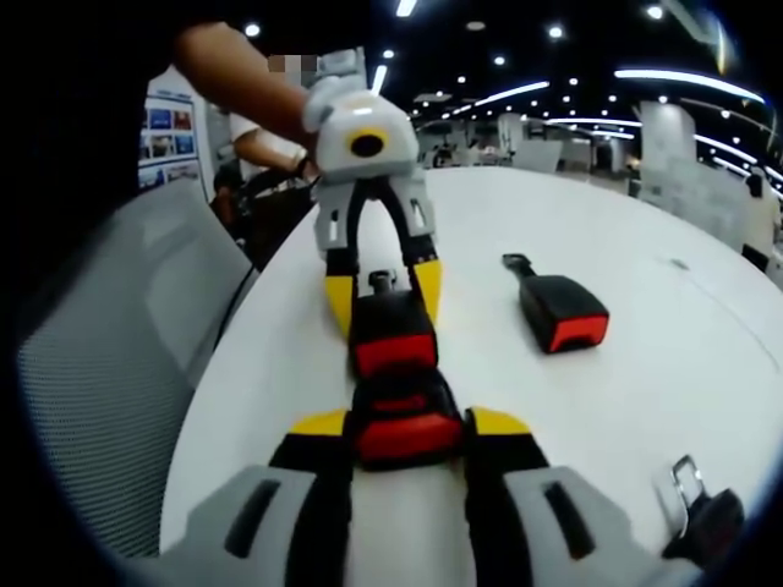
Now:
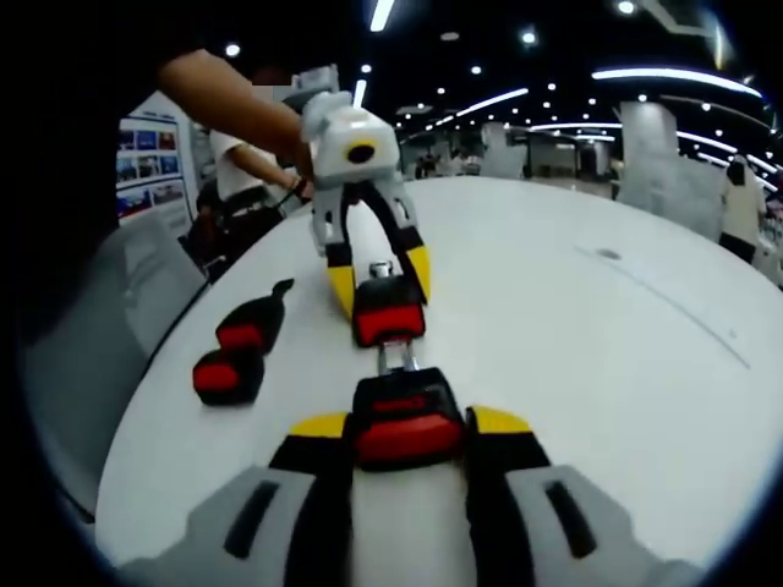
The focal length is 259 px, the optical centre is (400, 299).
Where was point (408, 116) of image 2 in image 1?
[425, 104]
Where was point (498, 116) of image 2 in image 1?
[516, 108]
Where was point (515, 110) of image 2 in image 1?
[534, 103]
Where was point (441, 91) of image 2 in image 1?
[461, 79]
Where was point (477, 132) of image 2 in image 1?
[494, 123]
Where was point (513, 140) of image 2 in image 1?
[529, 132]
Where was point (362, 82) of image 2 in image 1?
[383, 67]
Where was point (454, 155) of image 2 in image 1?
[471, 145]
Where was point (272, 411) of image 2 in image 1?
hidden
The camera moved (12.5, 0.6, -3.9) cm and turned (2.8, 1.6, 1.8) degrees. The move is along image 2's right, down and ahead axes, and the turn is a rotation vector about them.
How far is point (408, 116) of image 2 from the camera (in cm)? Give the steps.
Match in image 1: (425, 104)
Lens distortion: too large to triangulate
Depth by eye ~ 507.1 cm
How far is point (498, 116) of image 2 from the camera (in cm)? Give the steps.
Match in image 1: (516, 108)
Lens distortion: too large to triangulate
Depth by eye ~ 455.3 cm
